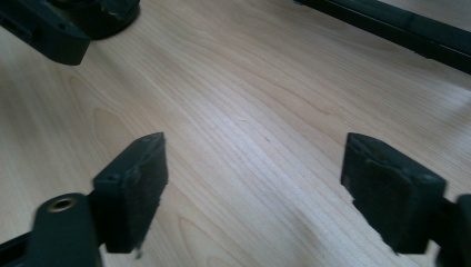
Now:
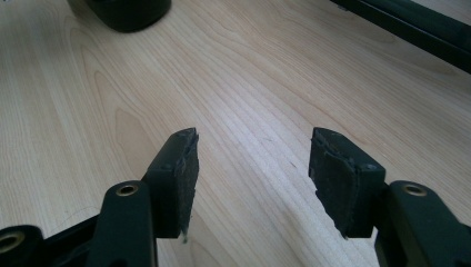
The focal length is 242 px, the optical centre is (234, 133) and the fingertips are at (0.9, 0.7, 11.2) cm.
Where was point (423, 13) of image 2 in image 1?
[370, 3]
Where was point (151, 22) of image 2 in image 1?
[122, 28]
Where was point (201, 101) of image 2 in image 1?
[177, 94]
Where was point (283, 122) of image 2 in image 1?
[260, 108]
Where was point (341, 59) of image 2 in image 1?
[301, 45]
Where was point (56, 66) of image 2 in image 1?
[28, 75]
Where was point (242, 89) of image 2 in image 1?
[214, 79]
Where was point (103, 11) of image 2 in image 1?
[76, 21]
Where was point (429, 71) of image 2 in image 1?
[376, 50]
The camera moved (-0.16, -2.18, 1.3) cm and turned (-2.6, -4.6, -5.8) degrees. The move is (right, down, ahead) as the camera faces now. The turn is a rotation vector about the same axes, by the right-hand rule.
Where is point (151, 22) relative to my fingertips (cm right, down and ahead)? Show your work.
Same point in image 1: (122, 28)
Lens distortion: small
Without the rotation = (122, 28) rotated by (2.6, 4.6, 5.8) degrees = (154, 8)
Shift in y = 8 − 22 = -14 px
Pixels from centre = 8 − 133 = -125 px
Depth = (focal length × move down − pixels from centre × move ahead) / shift = (242 × (-2.18) − (-125) × 1.3) / (-14) = (-527.56 − (-162.5)) / (-14) = -365.06 / (-14) = 26.1 cm
Right of the camera = (x − centre x) × depth / focal length = (151 − 234) × 26.1 / 242 = -9.0 cm
Down from the camera = (y − centre y) × depth / focal length = (22 − 133) × 26.1 / 242 = -12.0 cm
Offset = (right, down, depth) − fingertips = (-9.0, -12.0, 26.1) − (0.9, 0.7, 11.2) = (-9.9, -12.7, 14.9) cm
Between the fingers? no
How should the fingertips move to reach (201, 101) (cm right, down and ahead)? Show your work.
Same point in image 1: (177, 94)
Lens distortion: small
Without the rotation = (177, 94) rotated by (2.6, 4.6, 5.8) degrees = (201, 79)
Shift in y = 79 − 101 = -22 px
Pixels from centre = 79 − 133 = -54 px
Depth = (focal length × move down − pixels from centre × move ahead) / shift = (242 × (-2.18) − (-54) × 1.3) / (-22) = (-527.56 − (-70.2)) / (-22) = -457.36 / (-22) = 20.8 cm
Right of the camera = (x − centre x) × depth / focal length = (201 − 234) × 20.8 / 242 = -2.8 cm
Down from the camera = (y − centre y) × depth / focal length = (101 − 133) × 20.8 / 242 = -2.8 cm
Offset = (right, down, depth) − fingertips = (-2.8, -2.8, 20.8) − (0.9, 0.7, 11.2) = (-3.7, -3.5, 9.6) cm
Between the fingers? no
